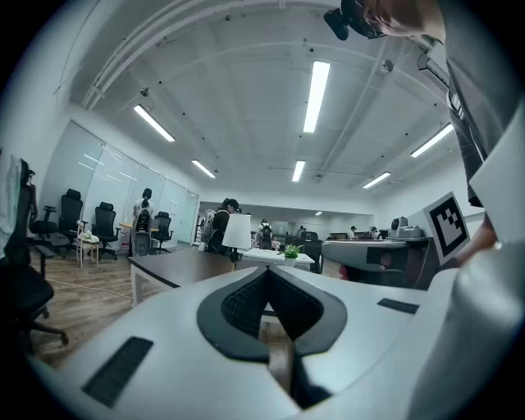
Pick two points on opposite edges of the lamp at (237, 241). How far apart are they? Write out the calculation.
True span: about 14.8 cm
Edge pixels: (222, 241), (250, 241)
Span in the image = 250 - 222 = 28 px
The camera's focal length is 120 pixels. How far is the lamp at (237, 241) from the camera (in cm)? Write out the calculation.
Distance = focal length * true span / span in the image = 120 * 14.8 / 28 = 63.4 cm
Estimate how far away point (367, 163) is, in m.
3.281
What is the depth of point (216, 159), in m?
4.645
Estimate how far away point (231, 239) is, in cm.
61.2
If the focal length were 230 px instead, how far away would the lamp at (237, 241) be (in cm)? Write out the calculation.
Distance = focal length * true span / span in the image = 230 * 14.8 / 28 = 121.6 cm
